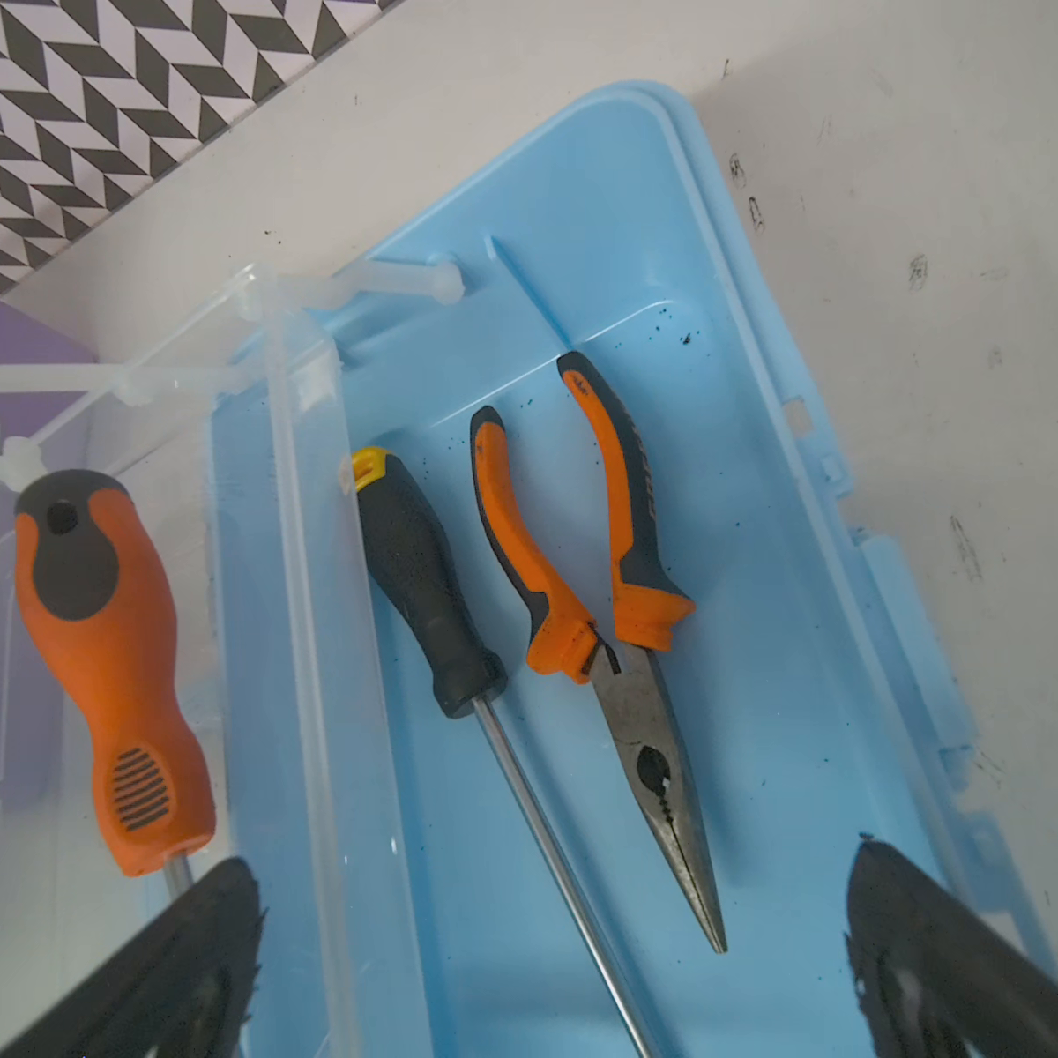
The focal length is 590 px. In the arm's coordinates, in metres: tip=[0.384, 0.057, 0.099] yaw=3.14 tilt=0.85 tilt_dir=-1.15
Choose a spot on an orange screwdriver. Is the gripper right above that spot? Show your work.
Orange screwdriver: at (98, 611)
Spot straight below the gripper: (636, 815)
Error right in the picture ~ -0.102 m
Error up in the picture ~ 0.046 m
Picture right, in the arm's axes = (cos(yaw), sin(yaw)) = (cos(3.14), sin(3.14)) = (-1.000, 0.002)
Picture up, in the arm's axes = (-sin(yaw), cos(yaw)) = (-0.002, -1.000)
Move = error right * picture right + error up * picture up = -0.102 * (-1.000, 0.002) + 0.046 * (-0.002, -1.000) = (0.102, -0.046) m
Target = tip + move = (0.384, 0.057) + (0.102, -0.046) = (0.486, 0.011) m
Distance to move = sqrt(0.102**2 + (-0.046)**2) = 0.112 m
Lined up (within 0.02 m)? 0.112 >= 0.02, so no
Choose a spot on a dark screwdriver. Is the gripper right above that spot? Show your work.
Dark screwdriver: at (410, 560)
Spot straight below the gripper: (636, 815)
Error right in the picture ~ -0.067 m
Error up in the picture ~ 0.073 m
Picture right, in the arm's axes = (cos(yaw), sin(yaw)) = (cos(3.14), sin(3.14)) = (-1.000, 0.002)
Picture up, in the arm's axes = (-sin(yaw), cos(yaw)) = (-0.002, -1.000)
Move = error right * picture right + error up * picture up = -0.067 * (-1.000, 0.002) + 0.073 * (-0.002, -1.000) = (0.067, -0.073) m
Target = tip + move = (0.384, 0.057) + (0.067, -0.073) = (0.451, -0.016) m
Distance to move = sqrt(0.067**2 + (-0.073)**2) = 0.099 m
Lined up (within 0.02 m)? 0.099 >= 0.02, so no
